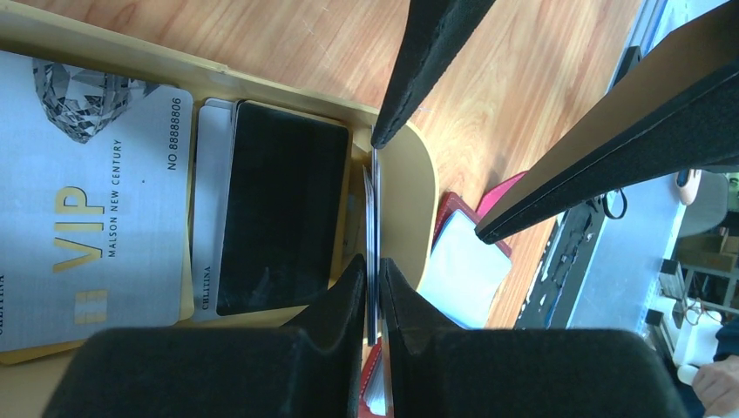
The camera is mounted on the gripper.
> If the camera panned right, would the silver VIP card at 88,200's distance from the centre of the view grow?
Yes.
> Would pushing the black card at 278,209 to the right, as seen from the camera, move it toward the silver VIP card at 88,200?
No.
